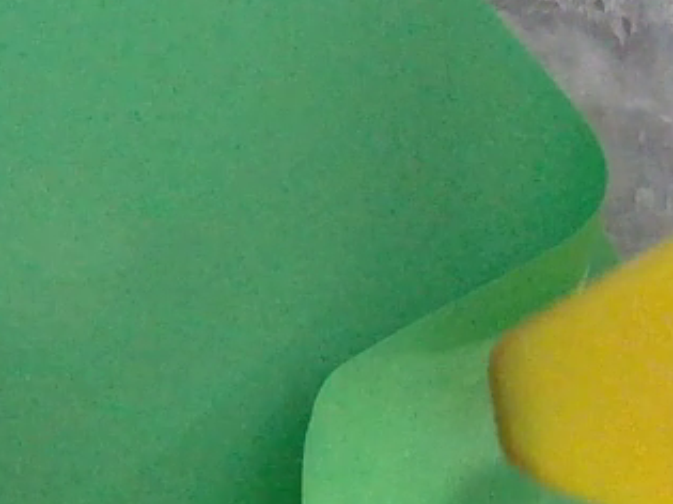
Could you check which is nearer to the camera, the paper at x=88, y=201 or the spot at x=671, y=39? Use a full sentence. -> In this photo, of the paper at x=88, y=201 and the spot at x=671, y=39, the one closer to the camera is the paper at x=88, y=201.
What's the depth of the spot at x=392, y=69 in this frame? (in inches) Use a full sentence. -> The spot at x=392, y=69 lies at roughly 4.7 inches from the camera.
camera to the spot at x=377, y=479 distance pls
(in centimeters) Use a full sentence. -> The range from the camera to the spot at x=377, y=479 is 9.9 centimeters.
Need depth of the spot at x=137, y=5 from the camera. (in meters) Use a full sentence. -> The spot at x=137, y=5 has a depth from the camera of 0.100 meters.
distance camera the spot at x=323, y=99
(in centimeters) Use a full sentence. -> From the viewpoint of this photo, the spot at x=323, y=99 is 11.2 centimeters away.
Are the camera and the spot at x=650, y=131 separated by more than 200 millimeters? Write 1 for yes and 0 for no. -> 0
